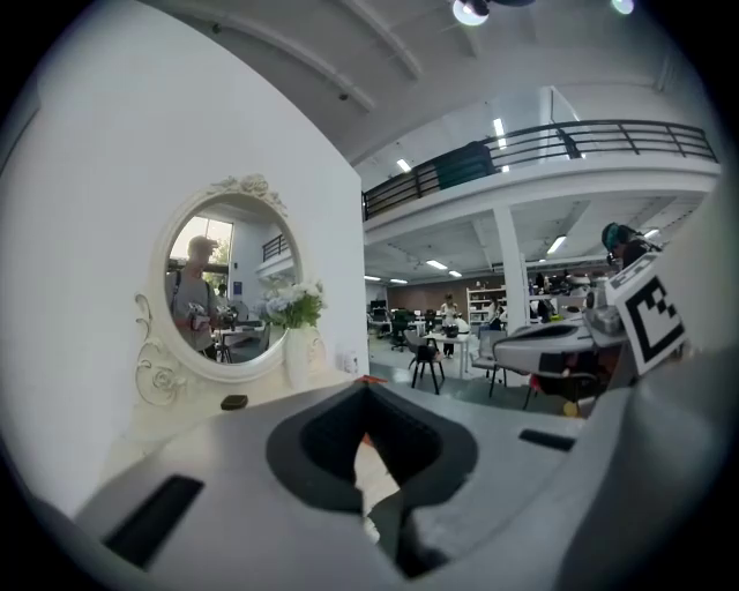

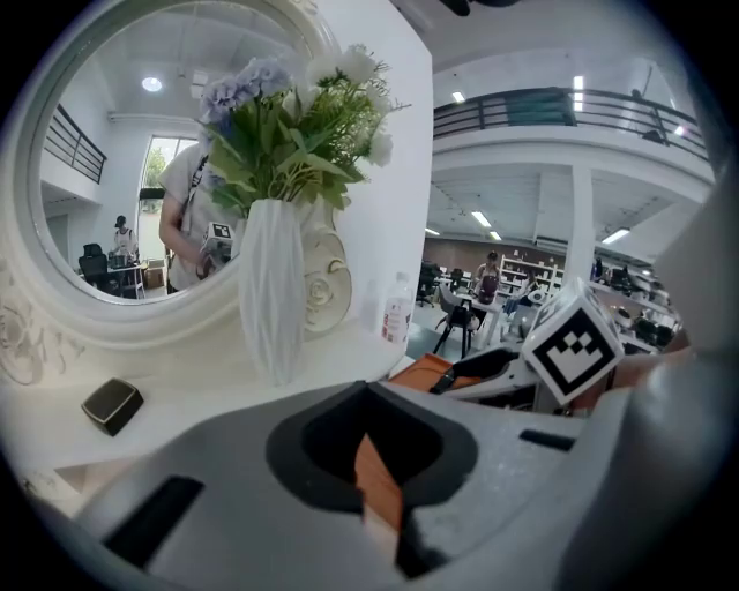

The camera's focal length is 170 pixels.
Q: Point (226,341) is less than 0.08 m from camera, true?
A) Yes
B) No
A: B
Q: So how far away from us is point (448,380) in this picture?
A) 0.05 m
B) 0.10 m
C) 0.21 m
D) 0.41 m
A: C
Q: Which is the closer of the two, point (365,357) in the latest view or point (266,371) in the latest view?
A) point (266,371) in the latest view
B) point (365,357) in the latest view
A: A
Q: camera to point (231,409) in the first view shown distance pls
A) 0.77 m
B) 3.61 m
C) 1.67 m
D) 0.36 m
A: D
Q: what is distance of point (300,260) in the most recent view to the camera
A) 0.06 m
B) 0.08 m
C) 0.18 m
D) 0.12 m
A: C
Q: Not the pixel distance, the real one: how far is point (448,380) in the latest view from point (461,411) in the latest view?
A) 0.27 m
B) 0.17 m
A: B
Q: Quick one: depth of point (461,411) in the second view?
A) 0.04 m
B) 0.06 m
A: B
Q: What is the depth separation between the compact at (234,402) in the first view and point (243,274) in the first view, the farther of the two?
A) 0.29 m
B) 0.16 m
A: B
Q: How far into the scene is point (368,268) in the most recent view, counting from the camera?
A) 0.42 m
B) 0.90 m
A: A
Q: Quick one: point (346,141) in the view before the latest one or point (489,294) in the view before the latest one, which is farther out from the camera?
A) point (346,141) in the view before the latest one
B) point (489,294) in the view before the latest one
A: B
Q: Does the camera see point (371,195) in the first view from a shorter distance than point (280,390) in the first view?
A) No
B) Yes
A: A
